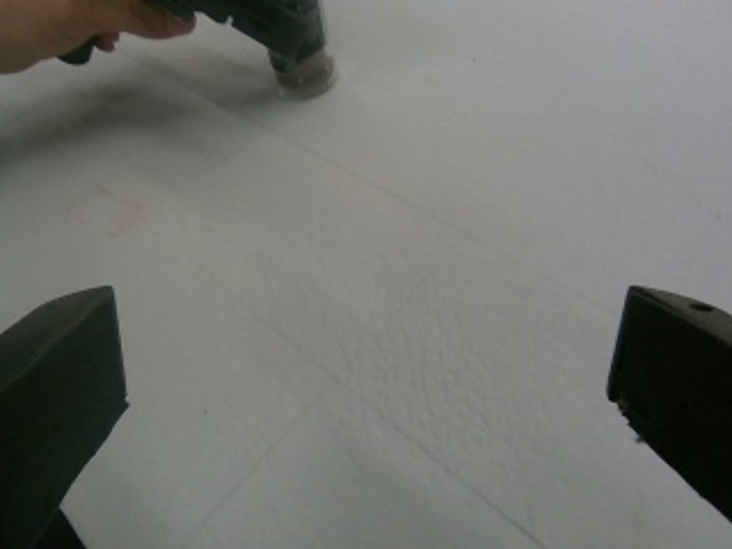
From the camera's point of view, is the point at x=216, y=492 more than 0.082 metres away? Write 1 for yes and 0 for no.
1
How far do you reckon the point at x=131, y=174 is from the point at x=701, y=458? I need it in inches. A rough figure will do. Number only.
11
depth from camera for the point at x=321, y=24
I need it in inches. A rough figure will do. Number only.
11
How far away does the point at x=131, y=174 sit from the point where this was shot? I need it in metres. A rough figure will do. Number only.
0.28
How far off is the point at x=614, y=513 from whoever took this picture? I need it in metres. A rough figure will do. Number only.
0.17
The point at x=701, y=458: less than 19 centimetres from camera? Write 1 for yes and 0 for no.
1
